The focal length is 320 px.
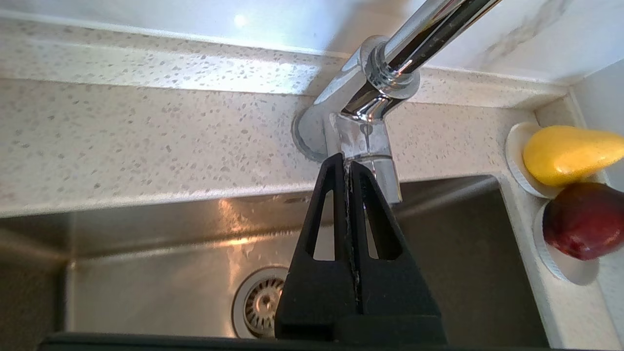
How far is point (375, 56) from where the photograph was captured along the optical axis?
0.188 m

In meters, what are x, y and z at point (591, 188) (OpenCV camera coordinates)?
(0.299, 0.010, 0.339)

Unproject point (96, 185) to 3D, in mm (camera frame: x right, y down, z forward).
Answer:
(-142, 4, 206)

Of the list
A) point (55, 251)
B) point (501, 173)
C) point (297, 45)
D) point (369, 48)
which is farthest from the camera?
point (501, 173)

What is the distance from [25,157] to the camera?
0.194m

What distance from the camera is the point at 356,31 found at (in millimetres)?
243

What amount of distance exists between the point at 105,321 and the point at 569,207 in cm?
52.2

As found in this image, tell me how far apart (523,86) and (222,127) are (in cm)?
36.2

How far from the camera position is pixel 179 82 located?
24.1 cm

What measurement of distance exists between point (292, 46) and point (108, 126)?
0.473 feet

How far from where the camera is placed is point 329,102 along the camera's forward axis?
0.226 m

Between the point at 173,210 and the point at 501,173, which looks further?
the point at 501,173

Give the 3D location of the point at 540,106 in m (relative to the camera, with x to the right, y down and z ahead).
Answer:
(0.314, -0.101, 0.435)

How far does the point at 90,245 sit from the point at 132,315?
0.098m

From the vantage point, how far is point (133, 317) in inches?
14.11

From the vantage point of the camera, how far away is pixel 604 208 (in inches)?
12.74

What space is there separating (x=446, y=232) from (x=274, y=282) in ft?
0.840

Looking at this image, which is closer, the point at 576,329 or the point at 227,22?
the point at 227,22

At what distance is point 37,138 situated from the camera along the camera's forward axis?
7.84 inches

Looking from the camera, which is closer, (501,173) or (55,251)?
(55,251)

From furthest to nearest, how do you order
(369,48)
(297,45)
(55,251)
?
(55,251) > (297,45) > (369,48)

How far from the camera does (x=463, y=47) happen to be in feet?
0.963

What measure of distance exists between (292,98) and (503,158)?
0.927 feet
